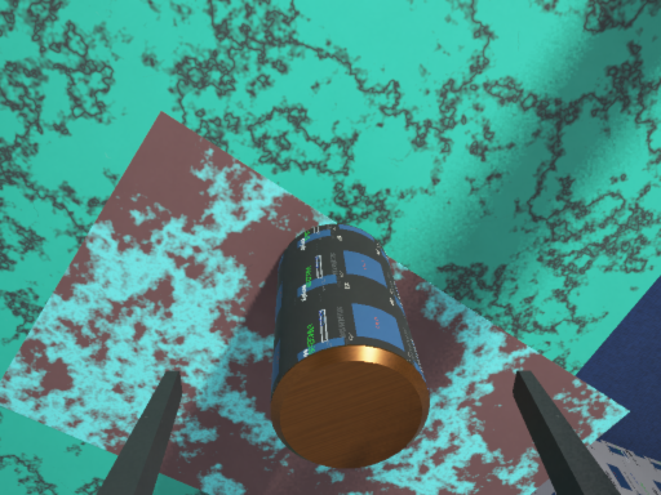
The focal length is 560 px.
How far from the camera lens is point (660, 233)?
339mm

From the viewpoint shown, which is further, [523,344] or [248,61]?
[523,344]

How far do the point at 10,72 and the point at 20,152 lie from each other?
0.041m

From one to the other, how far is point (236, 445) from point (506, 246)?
0.229 m

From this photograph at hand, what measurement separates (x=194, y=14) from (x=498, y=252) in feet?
0.699

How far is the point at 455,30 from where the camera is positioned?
280mm

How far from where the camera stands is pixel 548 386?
38.8 cm

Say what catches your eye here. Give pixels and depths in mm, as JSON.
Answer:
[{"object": "can", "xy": [344, 353], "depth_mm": 217}]

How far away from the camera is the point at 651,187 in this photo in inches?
12.78

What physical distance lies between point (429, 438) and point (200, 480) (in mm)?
169

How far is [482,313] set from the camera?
1.175 feet

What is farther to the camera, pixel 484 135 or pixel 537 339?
pixel 537 339

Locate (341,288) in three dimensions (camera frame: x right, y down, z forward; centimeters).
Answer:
(0.5, 1.8, 25.6)

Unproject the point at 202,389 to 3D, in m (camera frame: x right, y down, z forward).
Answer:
(-0.085, 0.094, 0.373)

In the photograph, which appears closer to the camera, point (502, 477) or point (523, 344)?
point (523, 344)

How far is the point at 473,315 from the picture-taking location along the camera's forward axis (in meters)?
0.358

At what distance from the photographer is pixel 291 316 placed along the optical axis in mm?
254

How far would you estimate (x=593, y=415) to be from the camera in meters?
0.403
